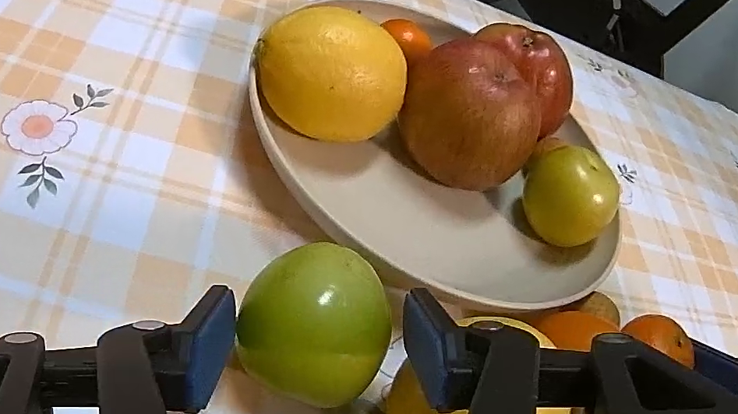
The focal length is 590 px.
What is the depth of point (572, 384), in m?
0.094
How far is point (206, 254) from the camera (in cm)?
20.4
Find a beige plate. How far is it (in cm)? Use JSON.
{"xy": [468, 245], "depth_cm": 24.7}
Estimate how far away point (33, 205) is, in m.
0.191
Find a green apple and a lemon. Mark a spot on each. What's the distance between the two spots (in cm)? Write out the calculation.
Green apple: at (312, 318), depth ≈ 14.2 cm
Lemon: at (330, 72), depth ≈ 22.9 cm
Difference in the image plane ≈ 7.5 cm
Depth difference = 22.9 − 14.2 = 8.7 cm
Total distance = √(difference in the image plane² + depth difference²) = √(7.5² + 8.7²) = 11.5 cm
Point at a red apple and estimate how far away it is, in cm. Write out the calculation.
Location: (468, 122)
Opposite edges: (422, 59), (512, 175)
Span in pixels = √((512 − 422)² + (175 − 59)²) = 147 px
Real span ≈ 6.4 cm
Distance from the camera = focal length × real span / span in pixels = 590 × 6.4 / 147 = 25.7 cm
